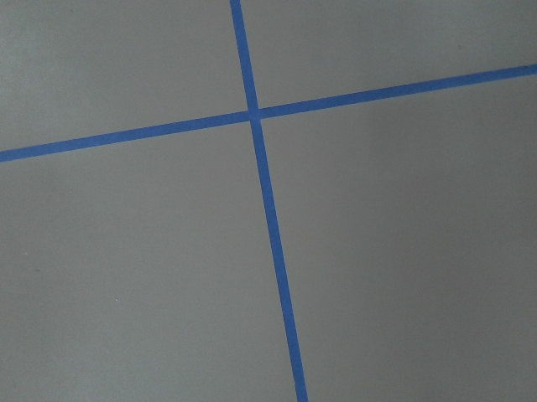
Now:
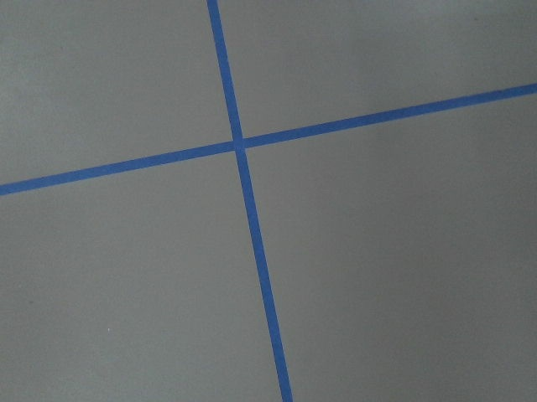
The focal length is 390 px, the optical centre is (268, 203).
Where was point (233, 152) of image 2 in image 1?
[248, 123]
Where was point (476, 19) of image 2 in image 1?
out of view
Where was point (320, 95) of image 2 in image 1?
[339, 65]
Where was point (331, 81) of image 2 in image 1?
[351, 51]
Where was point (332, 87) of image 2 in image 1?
[352, 57]
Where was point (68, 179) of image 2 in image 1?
[76, 146]
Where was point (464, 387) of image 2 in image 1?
[478, 369]
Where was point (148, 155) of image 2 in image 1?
[160, 123]
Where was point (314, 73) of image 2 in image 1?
[333, 42]
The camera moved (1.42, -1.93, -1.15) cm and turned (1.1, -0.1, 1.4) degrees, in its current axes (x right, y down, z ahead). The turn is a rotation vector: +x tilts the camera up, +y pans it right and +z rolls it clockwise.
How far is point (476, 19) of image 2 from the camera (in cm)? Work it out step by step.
In image 1: out of view, so can't triangulate
Estimated depth ≈ 39.4 cm
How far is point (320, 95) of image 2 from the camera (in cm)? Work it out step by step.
In image 1: (339, 65)
Lens distortion: small
With the camera's turn undone = (339, 65) rotated by (-1.1, 0.1, -1.4) degrees = (336, 72)
Shift in y = 72 − 95 = -23 px
Pixels from centre = 72 − 203 = -131 px
Depth = (focal length × move down − pixels from centre × move ahead) ÷ shift = (390 × (-1.93) − (-131) × (-1.15)) ÷ (-23) = (-752.7 − 150.65) ÷ (-23) = -903.35 ÷ (-23) = 39.3 cm
